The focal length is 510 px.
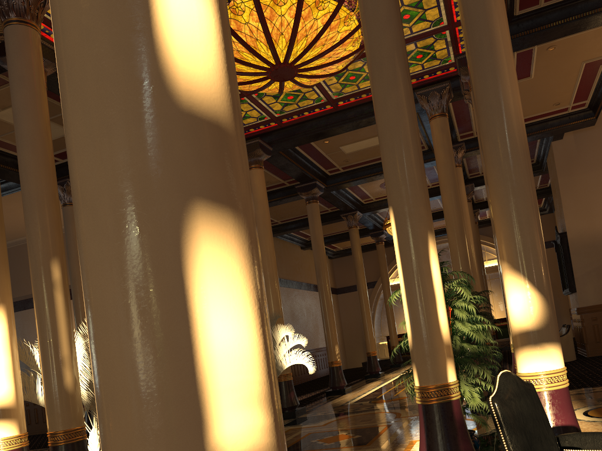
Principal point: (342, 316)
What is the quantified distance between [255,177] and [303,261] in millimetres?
12468

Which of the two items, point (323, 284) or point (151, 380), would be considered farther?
point (323, 284)

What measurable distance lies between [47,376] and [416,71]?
316 inches

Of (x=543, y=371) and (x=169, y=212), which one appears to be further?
(x=543, y=371)

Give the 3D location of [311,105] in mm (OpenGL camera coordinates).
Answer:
(-661, 4229, -10260)

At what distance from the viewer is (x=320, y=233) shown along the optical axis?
1413cm

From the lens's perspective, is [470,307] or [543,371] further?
[470,307]

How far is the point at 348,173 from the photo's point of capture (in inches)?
573

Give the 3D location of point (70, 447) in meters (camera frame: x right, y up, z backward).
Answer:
(-2.79, -1.36, -5.31)

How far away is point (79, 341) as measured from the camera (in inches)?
252

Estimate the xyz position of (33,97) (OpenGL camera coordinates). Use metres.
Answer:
(-3.36, 2.37, -5.52)

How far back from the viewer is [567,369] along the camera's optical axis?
11.5 metres

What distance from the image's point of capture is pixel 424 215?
4.20 meters

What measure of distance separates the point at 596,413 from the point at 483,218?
62.7ft

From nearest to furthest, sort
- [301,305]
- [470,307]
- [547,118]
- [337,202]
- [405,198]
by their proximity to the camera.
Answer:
[405,198] → [470,307] → [547,118] → [337,202] → [301,305]

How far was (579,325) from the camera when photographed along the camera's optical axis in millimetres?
14061

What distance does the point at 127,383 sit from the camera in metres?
0.87

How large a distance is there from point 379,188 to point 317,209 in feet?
11.2

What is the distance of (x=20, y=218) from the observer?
14612 millimetres

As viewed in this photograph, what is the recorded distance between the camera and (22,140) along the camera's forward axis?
5.46 m

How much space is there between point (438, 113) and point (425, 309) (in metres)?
6.81

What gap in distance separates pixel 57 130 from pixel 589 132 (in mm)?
12636

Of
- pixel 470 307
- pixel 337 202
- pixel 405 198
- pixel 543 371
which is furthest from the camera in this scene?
pixel 337 202
